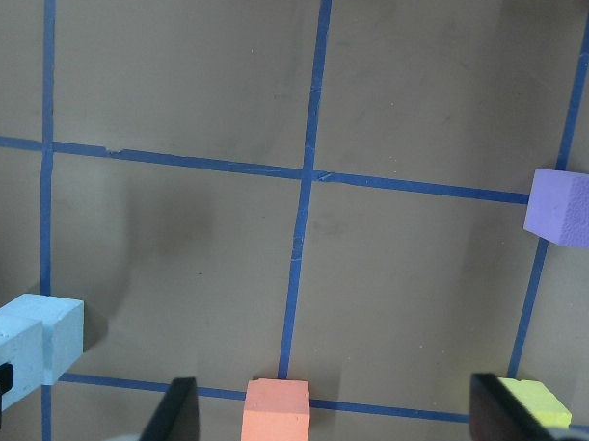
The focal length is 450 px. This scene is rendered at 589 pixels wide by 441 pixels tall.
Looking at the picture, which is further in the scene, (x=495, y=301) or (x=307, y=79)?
(x=495, y=301)

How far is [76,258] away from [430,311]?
1.174 feet

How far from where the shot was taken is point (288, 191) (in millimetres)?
430

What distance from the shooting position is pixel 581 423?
476mm

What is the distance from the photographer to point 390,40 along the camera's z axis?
40.3cm

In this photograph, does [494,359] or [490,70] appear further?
[494,359]

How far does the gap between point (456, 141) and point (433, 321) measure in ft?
0.593

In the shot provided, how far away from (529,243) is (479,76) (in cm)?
16.8

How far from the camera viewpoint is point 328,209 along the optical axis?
1.421ft

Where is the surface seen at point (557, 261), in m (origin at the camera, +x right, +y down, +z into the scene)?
(0.261, 0.041, 0.441)

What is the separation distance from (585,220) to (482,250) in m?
0.095

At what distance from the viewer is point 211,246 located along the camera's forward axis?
0.442 metres

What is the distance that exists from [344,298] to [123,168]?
0.818ft

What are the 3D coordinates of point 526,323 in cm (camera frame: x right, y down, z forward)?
(23.7, 10.5, 45.3)

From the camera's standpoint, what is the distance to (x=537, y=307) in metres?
0.450

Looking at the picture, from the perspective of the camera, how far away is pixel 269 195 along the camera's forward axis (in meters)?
0.431

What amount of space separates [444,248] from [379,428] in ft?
0.682

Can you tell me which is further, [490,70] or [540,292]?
[540,292]

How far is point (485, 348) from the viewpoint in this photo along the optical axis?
460 millimetres

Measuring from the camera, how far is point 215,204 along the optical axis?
43.3cm

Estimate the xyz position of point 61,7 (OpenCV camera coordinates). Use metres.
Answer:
(-0.208, -0.190, 0.400)
